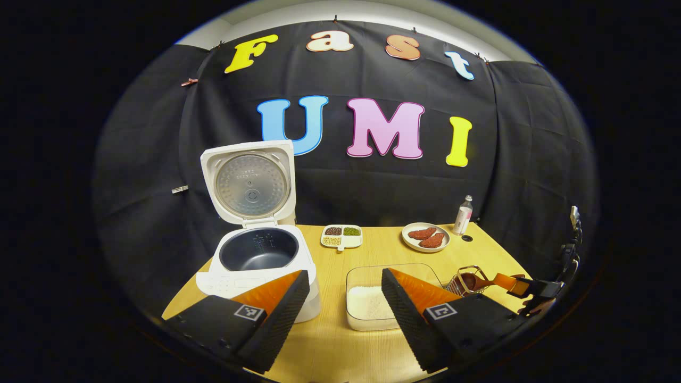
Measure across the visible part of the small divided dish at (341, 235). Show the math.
True size ≈ 16.5 cm
Edges: (321, 237), (362, 237)
Size in the image = 362 − 321 = 41 px
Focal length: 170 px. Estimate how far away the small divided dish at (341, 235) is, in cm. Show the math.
Depth = focal length × true size / size in the image = 170 × 16.5 / 41 = 68.4 cm
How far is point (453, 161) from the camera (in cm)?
71.3
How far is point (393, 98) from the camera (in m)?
0.622
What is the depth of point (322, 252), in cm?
57.0
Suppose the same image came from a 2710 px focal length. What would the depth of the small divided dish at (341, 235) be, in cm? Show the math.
Depth = focal length × true size / size in the image = 2710 × 16.5 / 41 = 1090.6 cm
